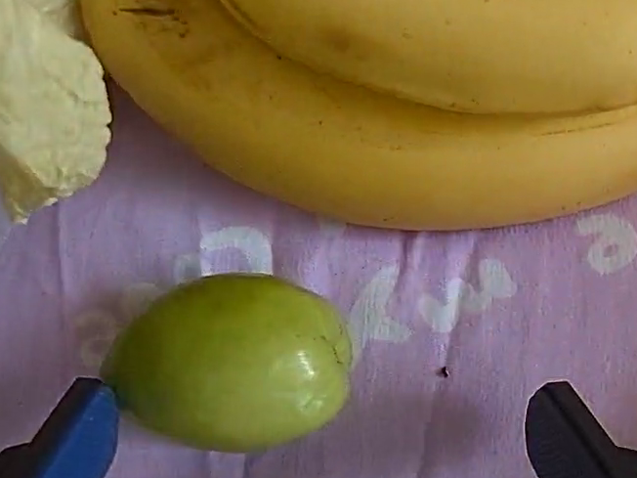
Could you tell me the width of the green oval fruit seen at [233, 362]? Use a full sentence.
The span of the green oval fruit seen at [233, 362] from edge to edge is 4 cm.
